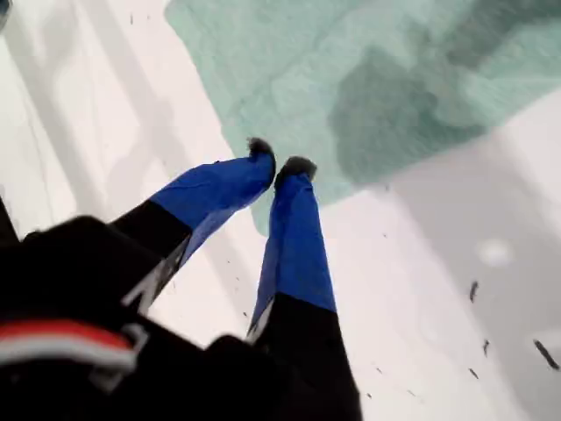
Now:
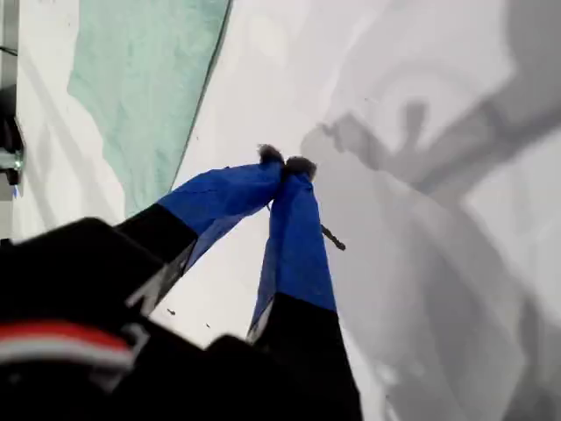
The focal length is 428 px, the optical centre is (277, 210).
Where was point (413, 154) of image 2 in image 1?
out of view
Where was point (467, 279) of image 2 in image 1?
out of view
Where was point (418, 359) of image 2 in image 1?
out of view
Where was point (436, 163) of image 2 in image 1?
out of view
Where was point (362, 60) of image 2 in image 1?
out of view
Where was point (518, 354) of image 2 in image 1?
out of view
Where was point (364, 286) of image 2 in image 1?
[552, 374]
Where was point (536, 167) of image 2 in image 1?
out of view
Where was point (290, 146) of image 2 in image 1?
[521, 239]
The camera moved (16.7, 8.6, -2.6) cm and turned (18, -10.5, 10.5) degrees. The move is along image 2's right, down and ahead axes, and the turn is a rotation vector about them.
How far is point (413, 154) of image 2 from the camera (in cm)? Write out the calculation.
Match in image 1: out of view, so can't triangulate
Depth by eye: about 16.9 cm
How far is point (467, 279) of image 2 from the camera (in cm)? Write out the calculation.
Match in image 1: out of view, so can't triangulate
Depth by eye: about 16.1 cm
